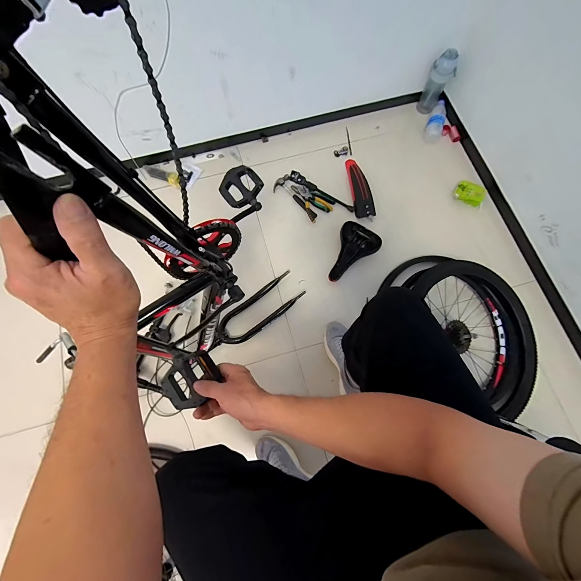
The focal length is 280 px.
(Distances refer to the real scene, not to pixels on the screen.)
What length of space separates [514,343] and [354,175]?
825 millimetres

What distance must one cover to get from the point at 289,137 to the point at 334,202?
378 mm

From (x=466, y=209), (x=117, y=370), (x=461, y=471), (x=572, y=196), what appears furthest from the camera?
(x=466, y=209)

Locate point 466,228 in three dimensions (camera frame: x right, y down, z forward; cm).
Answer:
(70.3, -24.7, 111.0)

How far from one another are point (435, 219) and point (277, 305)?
2.478 feet

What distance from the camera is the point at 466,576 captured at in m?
0.25

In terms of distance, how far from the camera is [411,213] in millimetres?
1210

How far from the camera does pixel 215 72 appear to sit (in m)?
0.90

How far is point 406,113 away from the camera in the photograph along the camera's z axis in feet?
3.81

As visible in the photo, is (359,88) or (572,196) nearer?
(572,196)

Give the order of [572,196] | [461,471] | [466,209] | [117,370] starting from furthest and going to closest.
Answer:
[466,209] → [572,196] → [461,471] → [117,370]

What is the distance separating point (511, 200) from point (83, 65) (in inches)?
59.18

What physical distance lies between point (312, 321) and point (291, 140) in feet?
2.62

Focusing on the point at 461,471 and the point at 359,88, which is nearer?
the point at 461,471

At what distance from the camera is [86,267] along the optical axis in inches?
8.44

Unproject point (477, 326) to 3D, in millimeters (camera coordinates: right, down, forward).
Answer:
(669, 130, 997)

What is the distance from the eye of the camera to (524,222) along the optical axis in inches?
40.62

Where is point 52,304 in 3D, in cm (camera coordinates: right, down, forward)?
(-18.5, 1.1, 21.7)

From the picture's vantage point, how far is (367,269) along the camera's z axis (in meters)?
1.03

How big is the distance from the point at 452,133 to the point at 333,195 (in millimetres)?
578

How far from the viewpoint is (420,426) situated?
30.5cm

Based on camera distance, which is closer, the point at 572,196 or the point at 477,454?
the point at 477,454

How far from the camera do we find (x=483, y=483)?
0.789ft
